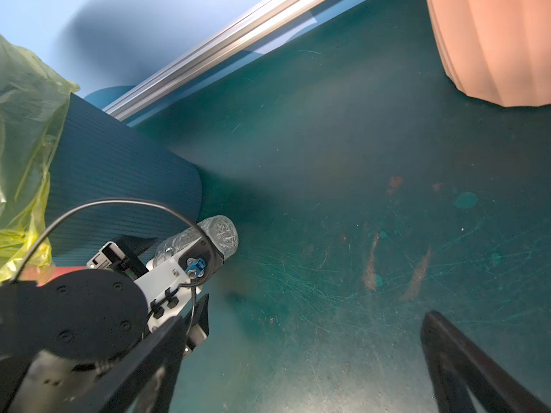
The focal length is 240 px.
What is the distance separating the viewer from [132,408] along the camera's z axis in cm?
8.8

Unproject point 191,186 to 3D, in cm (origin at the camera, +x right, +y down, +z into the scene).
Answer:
(-14.5, -3.5, 43.7)

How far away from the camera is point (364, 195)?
284 millimetres

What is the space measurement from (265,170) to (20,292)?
11.38 inches

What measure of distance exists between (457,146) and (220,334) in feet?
1.214

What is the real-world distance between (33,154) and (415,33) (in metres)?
0.455

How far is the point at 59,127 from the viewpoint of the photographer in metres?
0.276

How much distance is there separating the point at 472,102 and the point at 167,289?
1.181 feet

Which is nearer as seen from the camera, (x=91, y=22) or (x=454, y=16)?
(x=454, y=16)

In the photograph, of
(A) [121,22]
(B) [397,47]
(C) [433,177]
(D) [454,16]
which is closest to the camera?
(D) [454,16]

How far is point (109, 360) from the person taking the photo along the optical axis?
0.482ft

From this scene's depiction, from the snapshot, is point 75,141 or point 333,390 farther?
point 75,141

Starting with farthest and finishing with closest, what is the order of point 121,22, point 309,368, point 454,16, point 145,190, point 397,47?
point 121,22, point 145,190, point 397,47, point 309,368, point 454,16

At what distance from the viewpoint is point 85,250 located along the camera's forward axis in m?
0.333

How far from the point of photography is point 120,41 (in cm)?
45.7

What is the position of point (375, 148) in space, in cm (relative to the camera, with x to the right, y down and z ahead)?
(12.6, -6.9, 28.9)

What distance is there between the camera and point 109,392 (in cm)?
6.9

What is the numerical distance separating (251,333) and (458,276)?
0.247m

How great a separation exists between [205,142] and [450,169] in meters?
0.420

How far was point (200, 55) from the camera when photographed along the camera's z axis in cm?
40.6

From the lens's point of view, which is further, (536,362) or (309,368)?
(309,368)

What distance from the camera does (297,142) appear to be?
36.1 cm

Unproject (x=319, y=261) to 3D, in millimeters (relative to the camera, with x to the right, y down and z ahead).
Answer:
(55, 62, 298)
